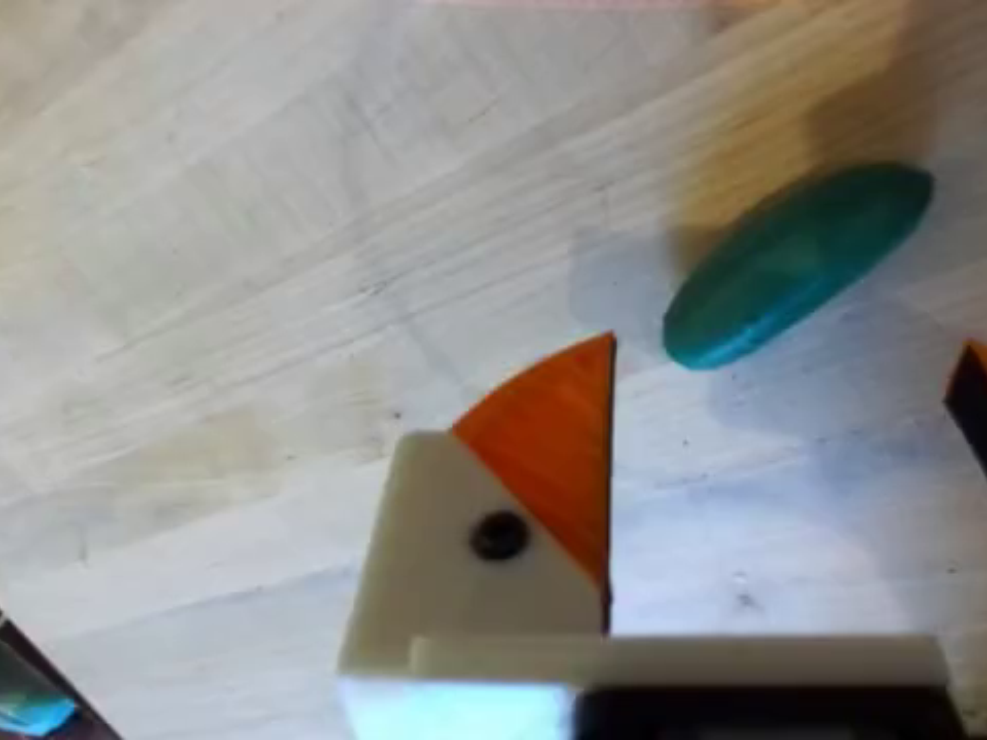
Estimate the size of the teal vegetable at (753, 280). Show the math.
Physical span ≈ 8.5 cm
Edge pixels: (665, 342), (913, 169)
Span in the image = √((913 − 665)² + (342 − 169)²) = 302 px
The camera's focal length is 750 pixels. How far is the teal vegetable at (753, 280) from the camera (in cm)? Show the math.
Depth = focal length × physical span ÷ span in the image = 750 × 8.5 ÷ 302 = 21.1 cm
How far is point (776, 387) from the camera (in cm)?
25.1
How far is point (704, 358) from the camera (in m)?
0.229
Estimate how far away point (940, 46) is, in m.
0.203
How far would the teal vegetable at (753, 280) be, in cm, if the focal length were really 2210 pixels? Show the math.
Depth = focal length × physical span ÷ span in the image = 2210 × 8.5 ÷ 302 = 62.2 cm
